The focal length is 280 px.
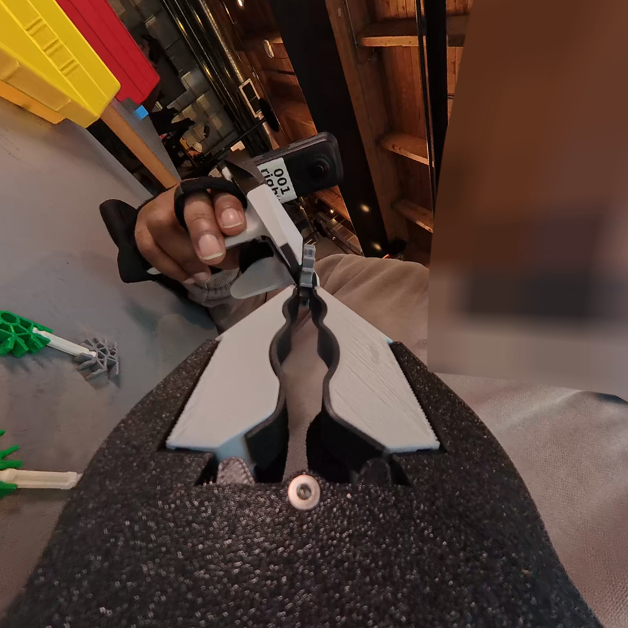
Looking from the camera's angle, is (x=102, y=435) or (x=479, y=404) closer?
(x=102, y=435)

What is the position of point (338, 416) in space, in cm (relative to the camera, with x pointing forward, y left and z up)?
(7.1, -0.6, -2.6)

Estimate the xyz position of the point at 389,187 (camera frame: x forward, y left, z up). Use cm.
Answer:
(478.5, -128.4, 216.4)

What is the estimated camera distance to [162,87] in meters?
4.61

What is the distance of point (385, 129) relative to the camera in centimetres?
418.9

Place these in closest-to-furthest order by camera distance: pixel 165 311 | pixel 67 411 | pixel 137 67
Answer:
1. pixel 67 411
2. pixel 165 311
3. pixel 137 67

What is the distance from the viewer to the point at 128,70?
1.856 ft

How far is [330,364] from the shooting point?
0.317 feet

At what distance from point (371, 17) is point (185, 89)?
137.57 inches

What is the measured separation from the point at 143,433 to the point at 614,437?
0.32 metres

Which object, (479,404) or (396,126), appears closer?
(479,404)

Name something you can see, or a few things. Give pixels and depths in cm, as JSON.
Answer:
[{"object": "grey table", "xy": [52, 202], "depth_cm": 24.3}, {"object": "grey connector", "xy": [100, 355], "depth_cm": 17.0}]

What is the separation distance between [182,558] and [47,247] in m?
0.25

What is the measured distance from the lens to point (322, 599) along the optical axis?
0.04m

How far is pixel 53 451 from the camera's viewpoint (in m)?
0.12

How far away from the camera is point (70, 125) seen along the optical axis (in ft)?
1.39

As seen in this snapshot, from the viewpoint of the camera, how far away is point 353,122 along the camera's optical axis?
3.79m

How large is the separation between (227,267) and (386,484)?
218 millimetres
